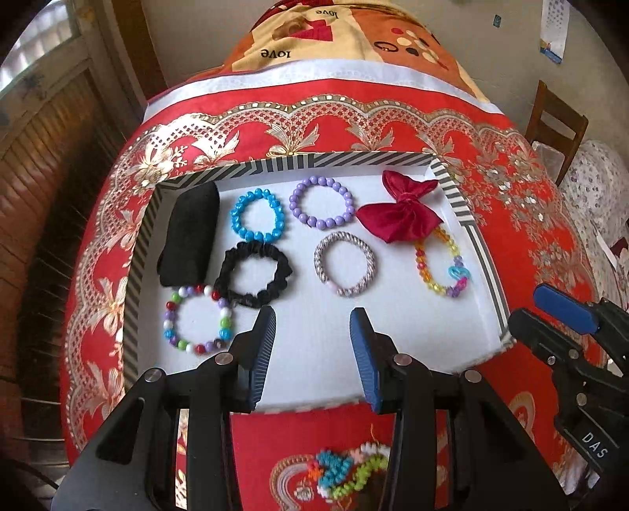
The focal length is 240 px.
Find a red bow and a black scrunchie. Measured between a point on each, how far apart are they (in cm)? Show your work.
Red bow: at (405, 220), depth ~ 21.0 cm
Black scrunchie: at (245, 249), depth ~ 21.3 cm
Difference across the image ~ 14.7 cm
Depth difference = 21.3 - 21.0 = 0.3 cm
Distance = sqrt(difference across the image**2 + depth difference**2) = sqrt(14.7**2 + 0.3**2) = 14.7 cm
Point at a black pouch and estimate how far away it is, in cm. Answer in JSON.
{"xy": [184, 260], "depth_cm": 19.1}
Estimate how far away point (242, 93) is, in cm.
29.7
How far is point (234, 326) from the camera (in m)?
0.191
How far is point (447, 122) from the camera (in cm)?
30.2
